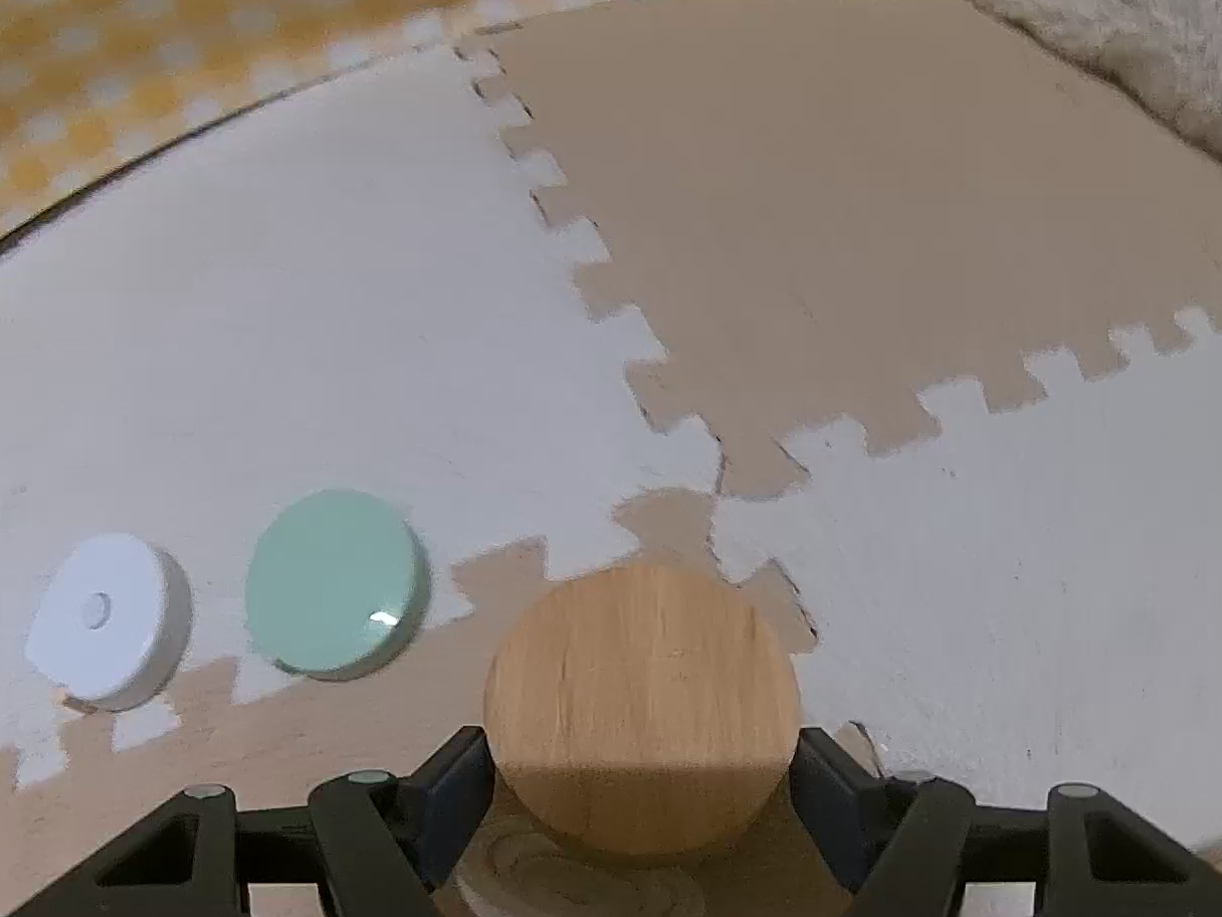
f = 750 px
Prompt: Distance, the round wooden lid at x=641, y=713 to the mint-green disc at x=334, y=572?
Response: 0.096 m

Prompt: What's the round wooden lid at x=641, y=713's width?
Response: 0.059 m

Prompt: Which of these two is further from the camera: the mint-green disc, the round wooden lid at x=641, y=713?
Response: The mint-green disc

